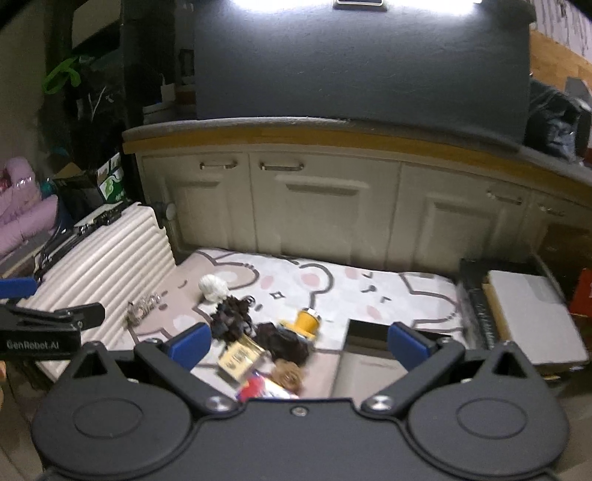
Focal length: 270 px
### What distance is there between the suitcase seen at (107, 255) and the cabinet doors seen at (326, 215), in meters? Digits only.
0.504

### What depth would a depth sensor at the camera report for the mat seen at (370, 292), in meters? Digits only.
0.610

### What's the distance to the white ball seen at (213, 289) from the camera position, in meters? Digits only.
0.575

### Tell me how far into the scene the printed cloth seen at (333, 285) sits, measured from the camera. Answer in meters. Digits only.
0.628

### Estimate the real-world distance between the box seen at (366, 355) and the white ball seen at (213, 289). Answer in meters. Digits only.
0.345

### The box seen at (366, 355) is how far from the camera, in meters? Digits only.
0.470

